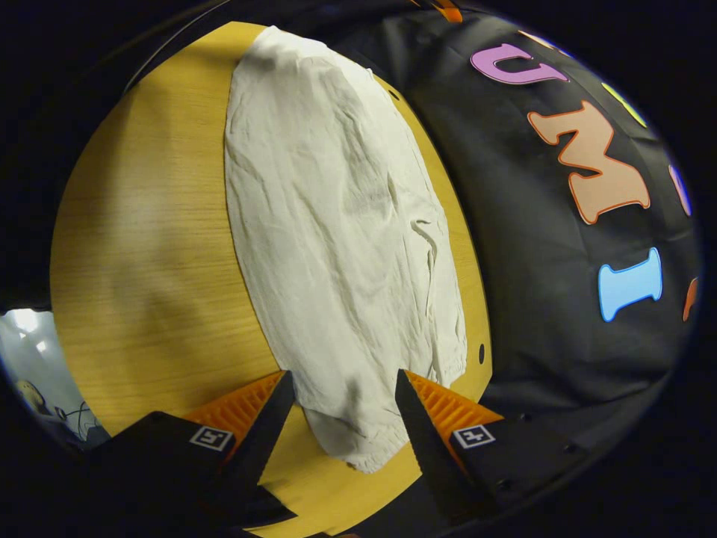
[request] Give me the depth of pixel (514, 197).
a. 0.065 m b. 0.542 m c. 0.132 m d. 0.267 m
[reply] b
[request] Give me the depth of pixel (229, 157).
a. 0.070 m b. 0.035 m c. 0.140 m d. 0.018 m
[reply] c
[request] Give me the depth of pixel (492, 376).
a. 0.598 m b. 0.866 m
[reply] a
